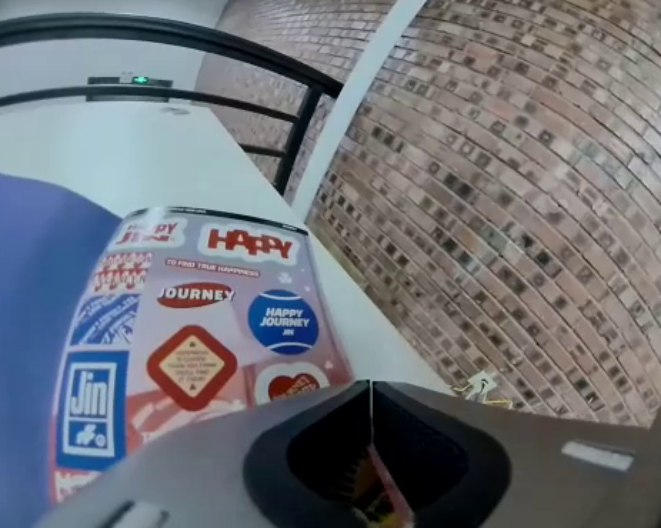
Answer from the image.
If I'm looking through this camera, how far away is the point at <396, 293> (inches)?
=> The depth is 35.6 in.
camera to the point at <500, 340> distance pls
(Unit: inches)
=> About 23.1 in from the camera.
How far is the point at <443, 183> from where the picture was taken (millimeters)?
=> 683 mm from the camera.
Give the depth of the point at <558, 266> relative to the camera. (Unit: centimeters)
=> That's 43.1 cm.
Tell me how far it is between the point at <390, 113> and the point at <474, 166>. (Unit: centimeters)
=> Best guess: 43.2 cm.
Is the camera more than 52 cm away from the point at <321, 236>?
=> Yep
